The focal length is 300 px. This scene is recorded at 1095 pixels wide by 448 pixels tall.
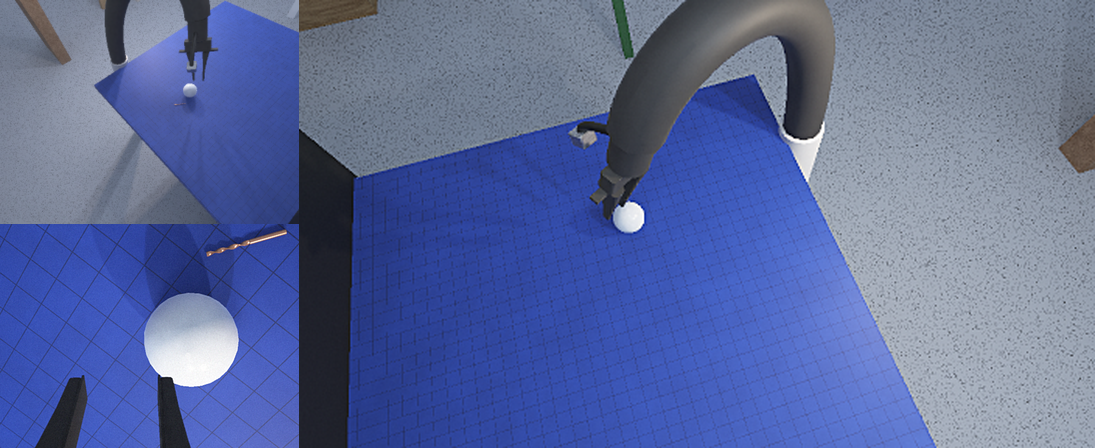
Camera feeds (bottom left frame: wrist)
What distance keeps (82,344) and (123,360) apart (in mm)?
34

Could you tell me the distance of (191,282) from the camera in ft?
0.657

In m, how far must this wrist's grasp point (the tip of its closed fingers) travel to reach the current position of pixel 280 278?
0.130

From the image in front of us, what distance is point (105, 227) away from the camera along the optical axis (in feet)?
0.656

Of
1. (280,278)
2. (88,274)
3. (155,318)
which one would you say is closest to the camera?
(155,318)

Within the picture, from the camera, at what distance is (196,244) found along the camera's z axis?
193 mm

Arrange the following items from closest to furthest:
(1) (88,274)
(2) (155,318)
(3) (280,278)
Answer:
1. (2) (155,318)
2. (3) (280,278)
3. (1) (88,274)

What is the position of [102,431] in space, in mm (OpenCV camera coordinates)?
(-39, 80, 246)

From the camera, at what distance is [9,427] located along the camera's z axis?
0.261 meters

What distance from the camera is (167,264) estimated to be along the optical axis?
0.200m

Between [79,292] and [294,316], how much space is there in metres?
0.149

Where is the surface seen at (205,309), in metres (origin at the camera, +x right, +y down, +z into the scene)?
(0.030, -0.015, 0.160)

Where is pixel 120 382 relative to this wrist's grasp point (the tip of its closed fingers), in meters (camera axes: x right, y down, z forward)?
(-0.011, 0.015, 0.106)

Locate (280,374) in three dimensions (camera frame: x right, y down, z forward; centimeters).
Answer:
(9.2, 2.7, 20.8)

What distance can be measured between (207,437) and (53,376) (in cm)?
13.1

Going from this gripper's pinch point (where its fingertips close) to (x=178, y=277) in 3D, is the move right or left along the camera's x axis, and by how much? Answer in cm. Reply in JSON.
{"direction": "right", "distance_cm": 3.1}

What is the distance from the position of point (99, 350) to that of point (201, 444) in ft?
0.357

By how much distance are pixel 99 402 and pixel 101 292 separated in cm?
8.9

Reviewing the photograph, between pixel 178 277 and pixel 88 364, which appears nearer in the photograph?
pixel 178 277

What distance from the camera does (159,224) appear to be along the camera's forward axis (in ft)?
0.635

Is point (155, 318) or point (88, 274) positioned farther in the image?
point (88, 274)

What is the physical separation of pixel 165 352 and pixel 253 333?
77 millimetres

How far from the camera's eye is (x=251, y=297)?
19.7cm

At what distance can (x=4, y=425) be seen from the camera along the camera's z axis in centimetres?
26.1

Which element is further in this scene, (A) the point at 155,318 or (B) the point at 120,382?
(B) the point at 120,382

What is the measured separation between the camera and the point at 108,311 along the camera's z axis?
21.6 centimetres
